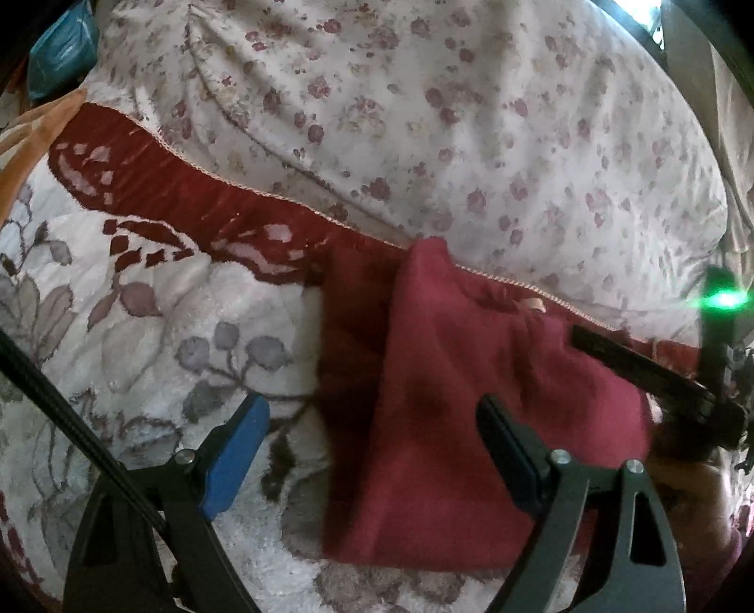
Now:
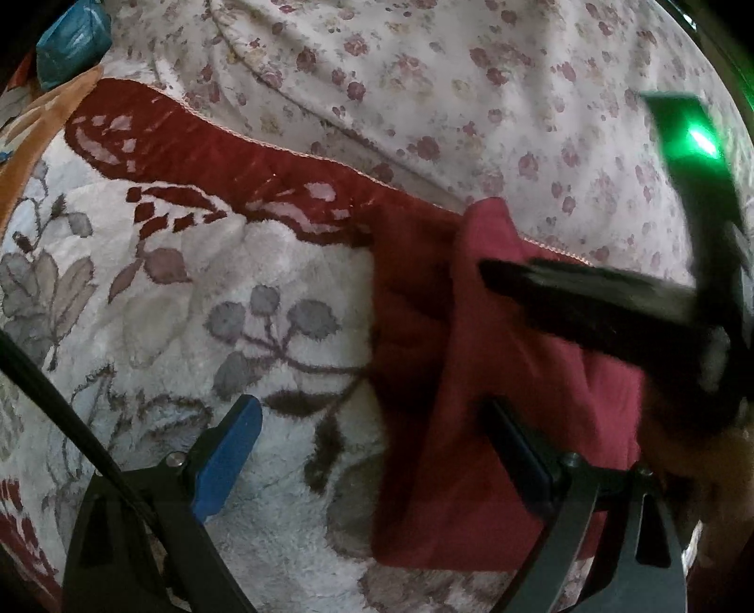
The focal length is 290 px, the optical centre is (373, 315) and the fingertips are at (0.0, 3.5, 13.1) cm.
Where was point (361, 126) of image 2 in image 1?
[318, 168]
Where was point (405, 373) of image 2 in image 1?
[346, 399]
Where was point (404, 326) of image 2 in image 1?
[348, 358]
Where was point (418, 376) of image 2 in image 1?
[360, 401]
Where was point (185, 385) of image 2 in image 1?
[159, 408]
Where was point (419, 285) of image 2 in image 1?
[364, 320]
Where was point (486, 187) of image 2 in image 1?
[434, 224]
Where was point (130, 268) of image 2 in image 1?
[107, 299]
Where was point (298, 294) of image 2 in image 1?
[255, 330]
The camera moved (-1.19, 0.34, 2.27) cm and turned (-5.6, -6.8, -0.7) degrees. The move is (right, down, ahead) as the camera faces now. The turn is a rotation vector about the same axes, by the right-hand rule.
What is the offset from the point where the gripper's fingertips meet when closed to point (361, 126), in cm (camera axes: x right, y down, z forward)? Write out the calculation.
In image 1: (318, 168)
Lens distortion: too large to triangulate
Depth ≈ 24.6 cm
Right of the camera ≈ -1.2 cm
Down from the camera ≈ -19.0 cm
From the fingertips = (right, down, depth) − fingertips = (-1.2, -19.0, 24.6) − (0.0, 3.5, 13.1) = (-1.2, -22.5, 11.5) cm
Between the fingers? no
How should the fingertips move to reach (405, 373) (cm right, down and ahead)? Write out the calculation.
In image 1: (346, 399)
Lens distortion: small
With the camera's turn undone = (346, 399) rotated by (5.6, 6.8, 0.7) degrees = (380, 369)
Parallax in x = 380 − 405 = -25 px
Pixels from centre = 380 − 373 = 7 px
Depth = (focal length × move right − pixels from centre × move ahead) / parallax = (290 × (-1.19) − 7 × 2.27) / (-25) = (-345.1 − 15.89) / (-25) = -360.99 / (-25) = 14.4 cm
Right of the camera = (x − centre x) × depth / focal length = (405 − 373) × 14.4 / 290 = 1.6 cm
Down from the camera = (y − centre y) × depth / focal length = (373 − 315) × 14.4 / 290 = 2.9 cm
From the fingertips = (right, down, depth) − fingertips = (1.6, 2.9, 14.4) − (0.0, 3.5, 13.1) = (1.6, -0.6, 1.3) cm
Between the fingers? maybe
